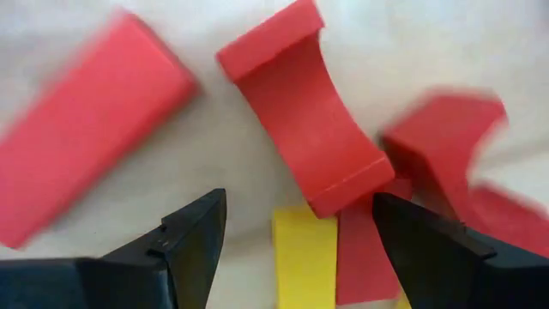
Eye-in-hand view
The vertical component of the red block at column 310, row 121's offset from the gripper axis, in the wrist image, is 35 millimetres up.
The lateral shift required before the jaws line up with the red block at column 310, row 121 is 1 millimetre right.
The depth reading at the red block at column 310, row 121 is 92 millimetres.
